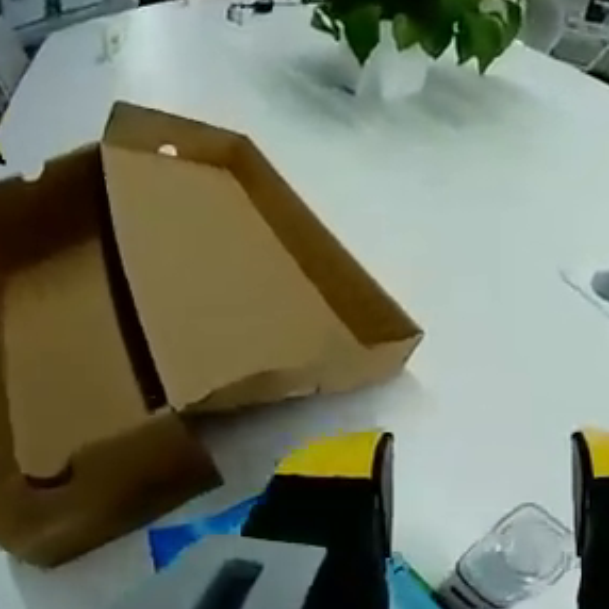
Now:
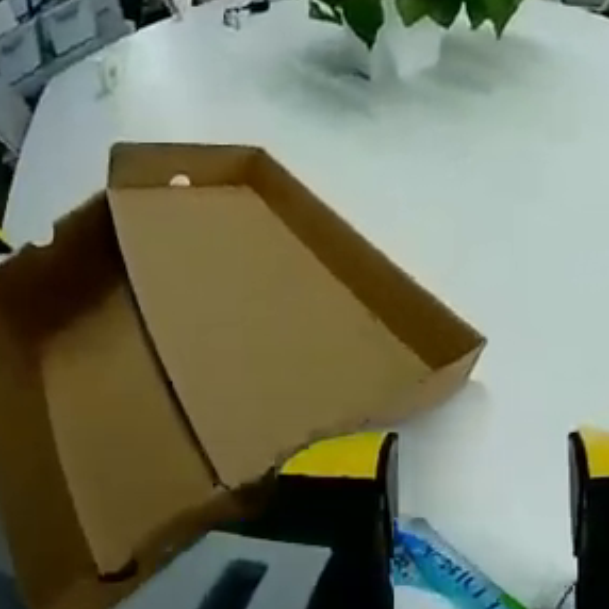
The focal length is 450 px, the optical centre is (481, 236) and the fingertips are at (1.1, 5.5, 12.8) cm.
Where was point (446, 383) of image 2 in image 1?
[381, 367]
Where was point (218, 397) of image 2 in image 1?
[179, 333]
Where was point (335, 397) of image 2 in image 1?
[275, 352]
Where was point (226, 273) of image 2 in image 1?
[200, 237]
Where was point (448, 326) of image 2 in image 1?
[392, 314]
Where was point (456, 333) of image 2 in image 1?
[400, 321]
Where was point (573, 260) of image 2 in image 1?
[516, 283]
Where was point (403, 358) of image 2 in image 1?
[339, 334]
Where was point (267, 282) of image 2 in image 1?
[235, 252]
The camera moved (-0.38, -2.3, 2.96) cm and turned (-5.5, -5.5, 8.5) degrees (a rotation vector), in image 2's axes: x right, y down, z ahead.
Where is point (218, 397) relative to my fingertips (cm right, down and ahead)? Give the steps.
In image 1: (179, 333)
Lens distortion: noticeable, but triangulation still works here
With the camera's turn undone = (179, 333) rotated by (5.5, 5.5, -8.5) degrees = (256, 322)
Parallax in y = 322 − 397 = -75 px
Pixels from centre = 322 − 236 = 86 px
Depth = (focal length × move down − pixels from centre × move ahead) ÷ parallax = (450 × (-2.3) − 86 × 2.96) ÷ (-75) = (-1035 − 254.56) ÷ (-75) = -1289.56 ÷ (-75) = 17.2 cm
Right of the camera ≈ -12.1 cm
Down from the camera ≈ 7.4 cm
From the fingertips = (right, down, depth) − fingertips = (-12.1, 7.4, 17.2) − (1.1, 5.5, 12.8) = (-13.2, 1.9, 4.4) cm
If I closed now, would that point be between the fingertips? no
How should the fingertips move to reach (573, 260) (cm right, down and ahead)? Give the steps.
In image 1: (516, 283)
Lens distortion: small
With the camera's turn undone = (516, 283) rotated by (5.5, 5.5, -8.5) degrees = (563, 231)
Parallax in y = 231 − 260 = -29 px
Pixels from centre = 231 − 236 = -5 px
Depth = (focal length × move down − pixels from centre × move ahead) ÷ parallax = (450 × (-2.3) − (-5) × 2.96) ÷ (-29) = (-1035 − (-14.8)) ÷ (-29) = -1020.2 ÷ (-29) = 35.2 cm
Right of the camera = (x − centre x) × depth ÷ focal length = (573 − 481) × 35.2 ÷ 450 = 7.2 cm
Down from the camera = (y − centre y) × depth ÷ focal length = (260 − 236) × 35.2 ÷ 450 = 1.9 cm
From the fingertips = (right, down, depth) − fingertips = (7.2, 1.9, 35.2) − (1.1, 5.5, 12.8) = (6.1, -3.6, 22.4) cm
If I closed now, would that point be between the fingertips? no
